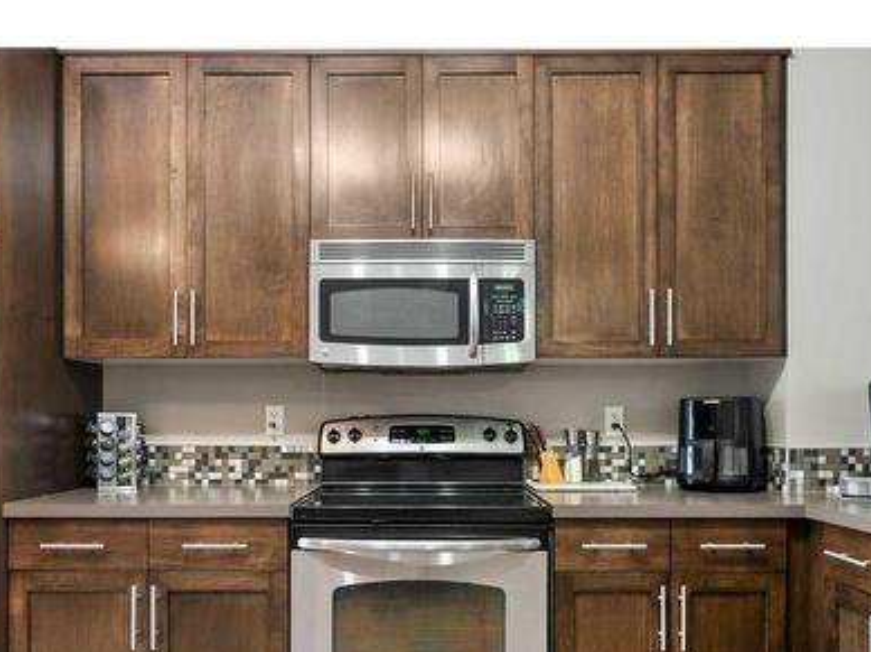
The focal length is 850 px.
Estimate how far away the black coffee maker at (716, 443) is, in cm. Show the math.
Endpoints: (722, 396), (722, 491)
Physical size ≈ 29.4 cm
Size in pixels = 491 - 396 = 95 px
Depth = focal length * physical size / size in pixels = 850 * 29.4 / 95 = 263.1 cm
